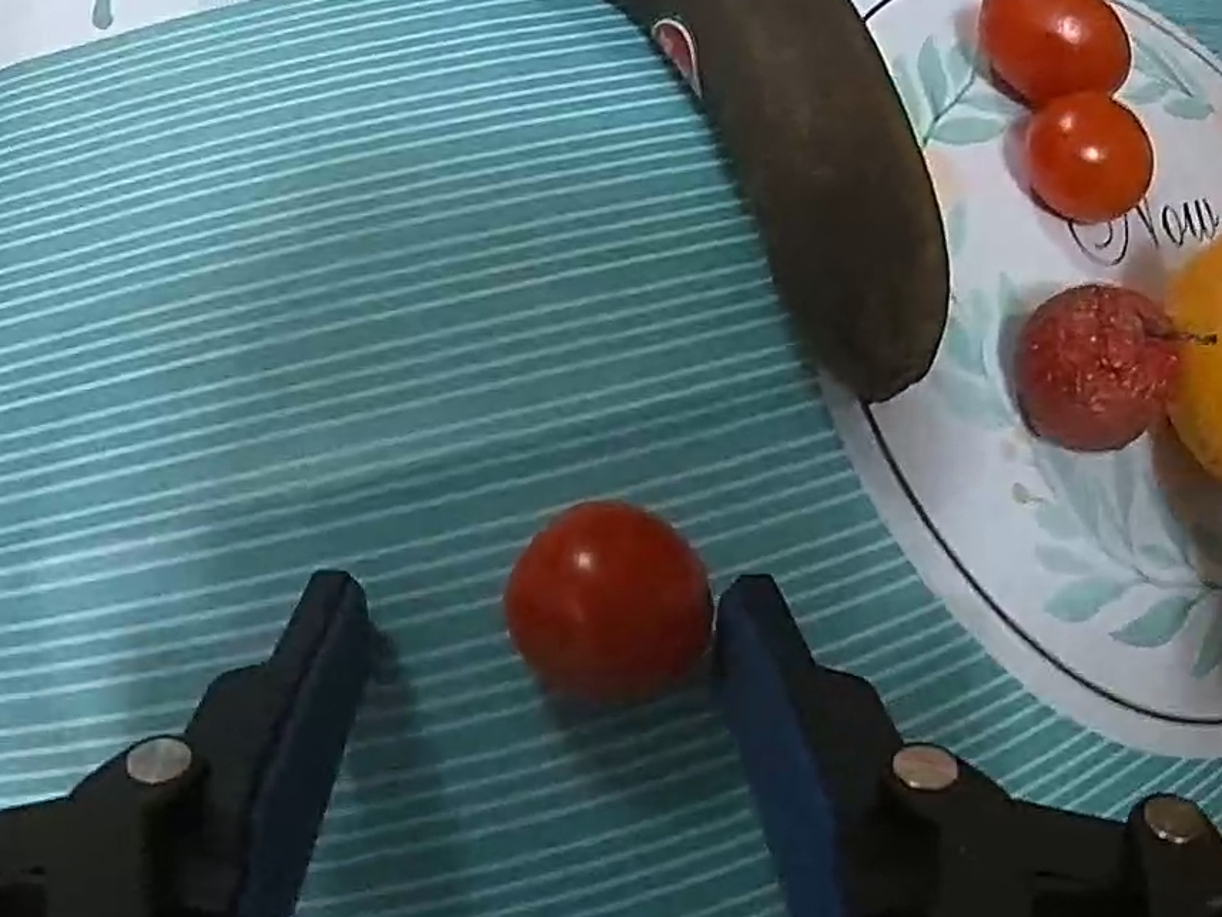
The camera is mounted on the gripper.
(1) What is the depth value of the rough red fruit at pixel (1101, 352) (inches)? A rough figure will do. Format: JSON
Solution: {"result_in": 5}
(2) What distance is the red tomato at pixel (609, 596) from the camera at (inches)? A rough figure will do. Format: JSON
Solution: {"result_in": 4}
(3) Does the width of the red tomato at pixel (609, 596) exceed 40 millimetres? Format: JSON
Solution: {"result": false}
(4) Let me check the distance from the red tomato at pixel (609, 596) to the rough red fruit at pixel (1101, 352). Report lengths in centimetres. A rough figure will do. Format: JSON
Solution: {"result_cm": 9}
